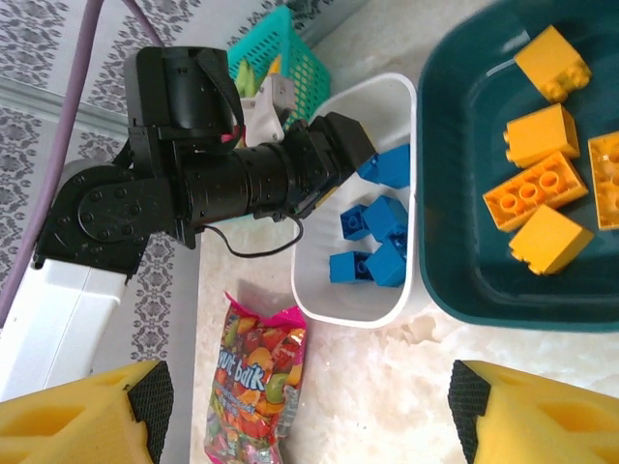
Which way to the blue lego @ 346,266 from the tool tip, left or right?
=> Right
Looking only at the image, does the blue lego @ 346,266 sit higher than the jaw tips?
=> Yes
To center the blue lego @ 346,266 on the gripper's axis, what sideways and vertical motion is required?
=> Right by 41 millimeters / down by 137 millimeters
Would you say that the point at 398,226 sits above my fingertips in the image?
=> Yes
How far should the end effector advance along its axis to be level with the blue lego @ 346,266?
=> 290 millimeters
